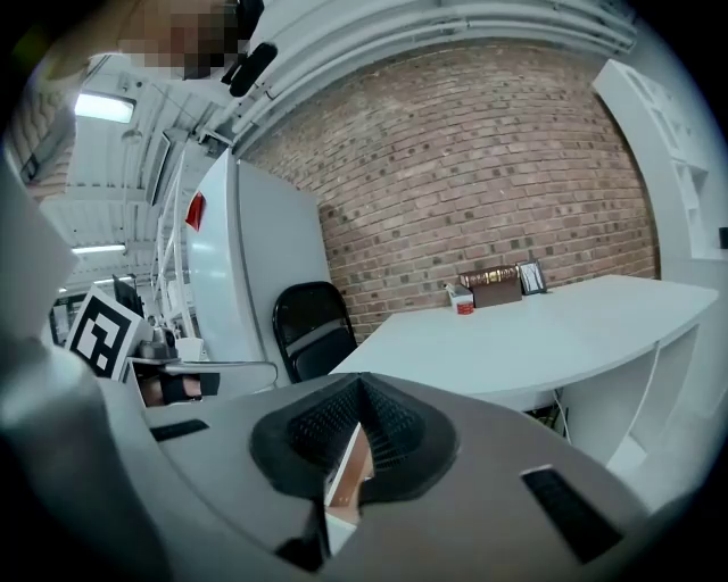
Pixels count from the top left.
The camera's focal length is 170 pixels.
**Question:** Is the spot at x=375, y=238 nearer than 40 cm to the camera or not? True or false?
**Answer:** false

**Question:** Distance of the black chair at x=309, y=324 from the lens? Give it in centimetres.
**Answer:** 67.3

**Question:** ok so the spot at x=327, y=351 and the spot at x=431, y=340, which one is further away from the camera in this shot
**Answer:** spot at x=327, y=351

